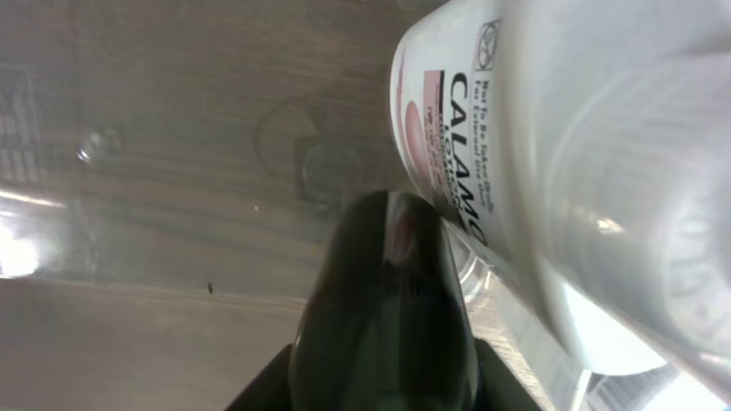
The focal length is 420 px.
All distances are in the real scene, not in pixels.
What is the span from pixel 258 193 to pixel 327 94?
0.146ft

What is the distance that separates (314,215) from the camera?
0.518 feet

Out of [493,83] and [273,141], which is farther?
[273,141]

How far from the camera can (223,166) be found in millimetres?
152

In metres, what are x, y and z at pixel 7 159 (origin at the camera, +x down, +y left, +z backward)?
(-0.017, 0.131, -0.152)

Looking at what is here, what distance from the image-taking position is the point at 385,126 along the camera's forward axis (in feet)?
0.487

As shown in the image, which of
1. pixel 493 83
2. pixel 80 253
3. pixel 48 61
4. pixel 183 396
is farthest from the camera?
pixel 183 396

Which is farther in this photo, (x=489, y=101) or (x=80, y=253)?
(x=80, y=253)

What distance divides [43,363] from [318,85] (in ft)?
0.554

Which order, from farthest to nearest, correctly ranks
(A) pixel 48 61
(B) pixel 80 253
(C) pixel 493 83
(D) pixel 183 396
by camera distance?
(D) pixel 183 396 > (B) pixel 80 253 > (A) pixel 48 61 > (C) pixel 493 83

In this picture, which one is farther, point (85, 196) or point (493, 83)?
point (85, 196)

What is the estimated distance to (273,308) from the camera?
0.558ft

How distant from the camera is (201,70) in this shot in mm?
142

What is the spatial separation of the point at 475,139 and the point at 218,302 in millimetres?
132

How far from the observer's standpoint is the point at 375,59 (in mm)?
141

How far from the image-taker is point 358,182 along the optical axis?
0.504ft

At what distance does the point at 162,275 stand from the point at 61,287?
0.141 ft

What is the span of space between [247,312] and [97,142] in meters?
0.085

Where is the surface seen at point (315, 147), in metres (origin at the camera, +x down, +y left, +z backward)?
(-0.021, 0.018, -0.150)

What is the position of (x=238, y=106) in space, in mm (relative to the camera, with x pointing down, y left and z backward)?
(-35, 44, -146)

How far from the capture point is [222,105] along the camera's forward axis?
14.6cm

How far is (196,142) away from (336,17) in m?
0.065

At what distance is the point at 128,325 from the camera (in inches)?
6.82
